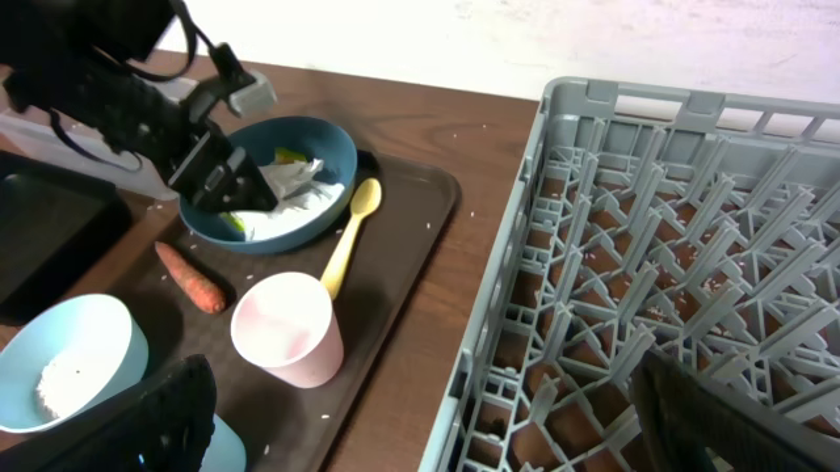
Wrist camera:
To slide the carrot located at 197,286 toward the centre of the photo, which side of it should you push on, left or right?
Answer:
left
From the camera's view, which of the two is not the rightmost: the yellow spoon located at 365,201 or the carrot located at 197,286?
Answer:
the carrot
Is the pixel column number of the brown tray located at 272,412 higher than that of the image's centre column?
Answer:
no
